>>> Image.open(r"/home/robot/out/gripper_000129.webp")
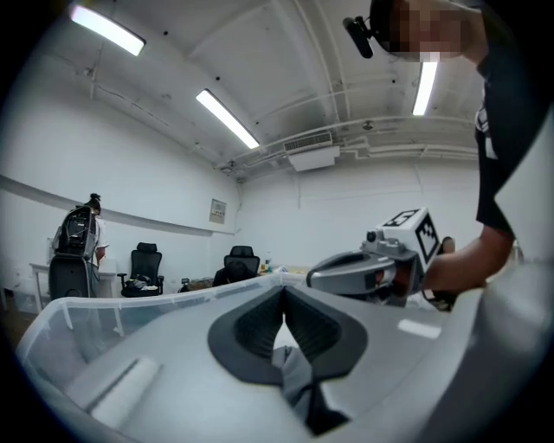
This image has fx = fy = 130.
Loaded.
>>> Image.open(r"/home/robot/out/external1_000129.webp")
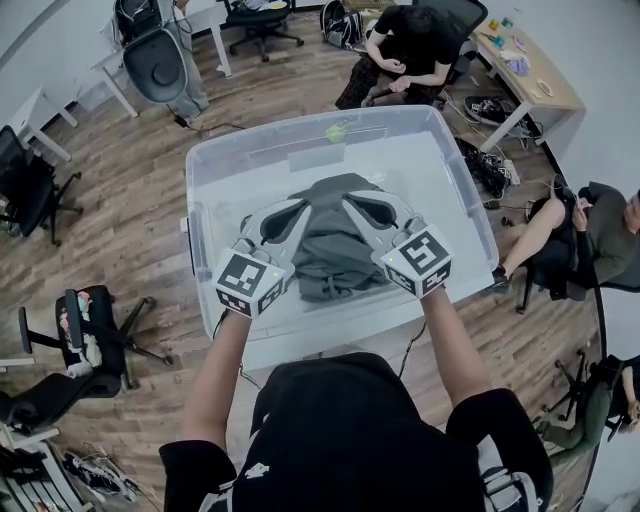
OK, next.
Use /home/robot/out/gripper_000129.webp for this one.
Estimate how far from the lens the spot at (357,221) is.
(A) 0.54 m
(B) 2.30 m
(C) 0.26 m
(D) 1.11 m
(B) 2.30 m
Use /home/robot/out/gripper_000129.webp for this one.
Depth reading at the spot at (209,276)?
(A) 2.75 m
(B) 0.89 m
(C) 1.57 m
(A) 2.75 m
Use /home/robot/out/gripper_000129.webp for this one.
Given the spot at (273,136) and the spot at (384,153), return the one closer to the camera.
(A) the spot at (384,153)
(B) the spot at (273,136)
(A) the spot at (384,153)
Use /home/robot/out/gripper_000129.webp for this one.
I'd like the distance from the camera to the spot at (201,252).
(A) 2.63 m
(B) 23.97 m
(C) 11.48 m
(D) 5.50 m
(A) 2.63 m
